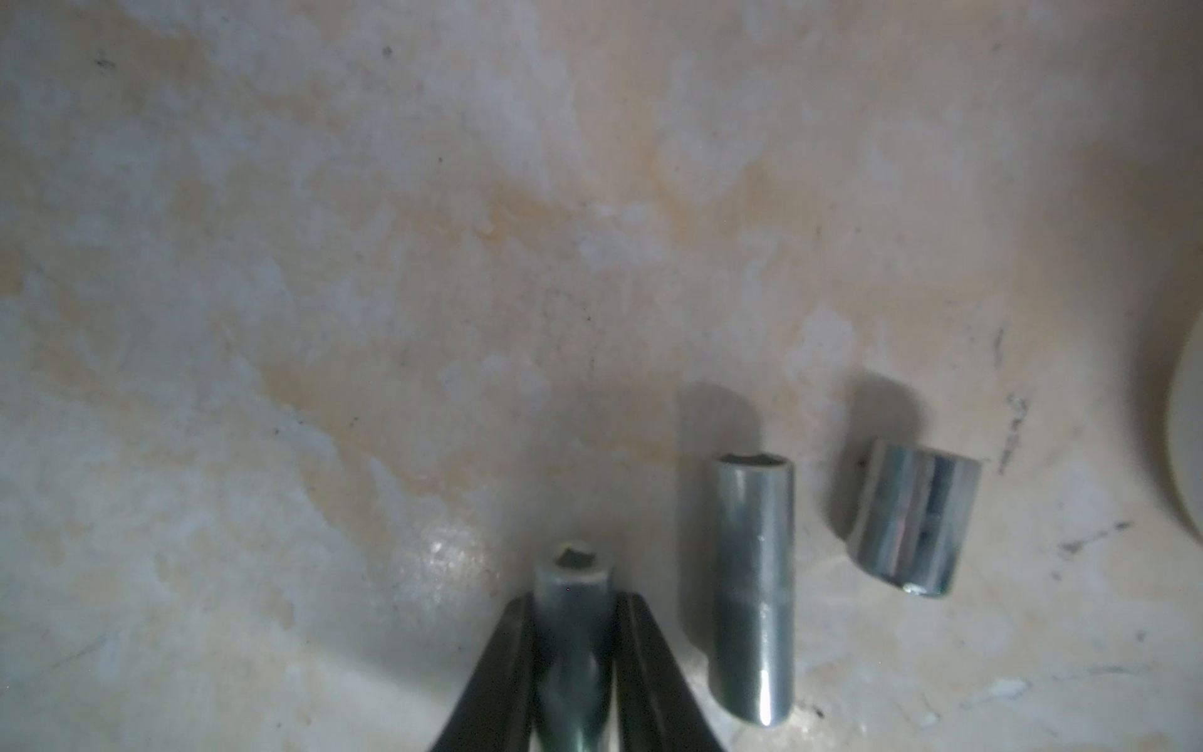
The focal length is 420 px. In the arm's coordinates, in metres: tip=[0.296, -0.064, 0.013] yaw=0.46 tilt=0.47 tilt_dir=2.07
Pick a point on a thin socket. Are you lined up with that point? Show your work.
Thin socket: pixel (754, 481)
Going straight down, the gripper lands at: (585, 615)
Offset right in the picture ≈ 0.033 m
Offset up in the picture ≈ 0.032 m
Picture right, in the arm's axes = (cos(yaw), sin(yaw)) = (cos(0.46), sin(0.46)) = (0.896, 0.444)
Picture up, in the arm's axes = (-sin(yaw), cos(yaw)) = (-0.444, 0.896)
Move = offset right × picture right + offset up × picture up = 0.033 × (0.896, 0.444) + 0.032 × (-0.444, 0.896) = (0.015, 0.043) m
Target = tip + move = (0.296, -0.064) + (0.015, 0.043) = (0.311, -0.021) m
Length of the move = √(0.015² + 0.043²) = 0.046 m
Lined up (within 0.02 m)? 0.046 ≥ 0.02, so no
